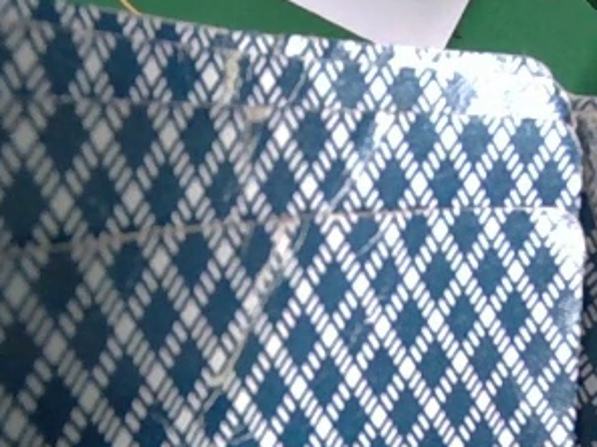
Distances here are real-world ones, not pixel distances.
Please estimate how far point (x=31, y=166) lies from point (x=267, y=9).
0.27m
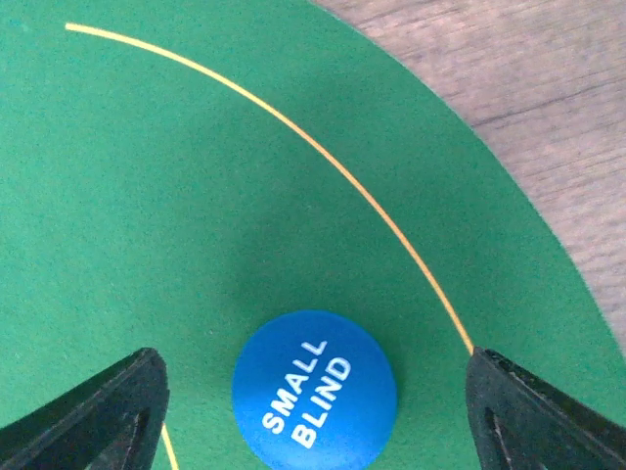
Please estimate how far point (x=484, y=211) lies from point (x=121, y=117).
0.12m
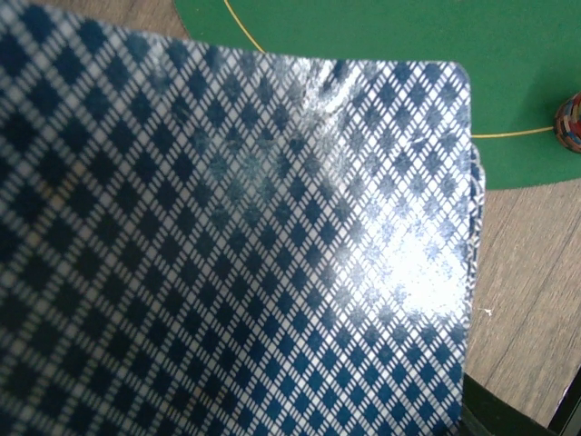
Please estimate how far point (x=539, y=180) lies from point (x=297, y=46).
0.19m
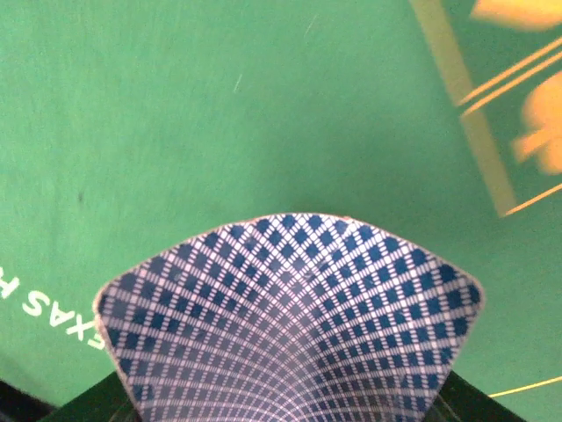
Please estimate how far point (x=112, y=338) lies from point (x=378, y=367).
0.05m
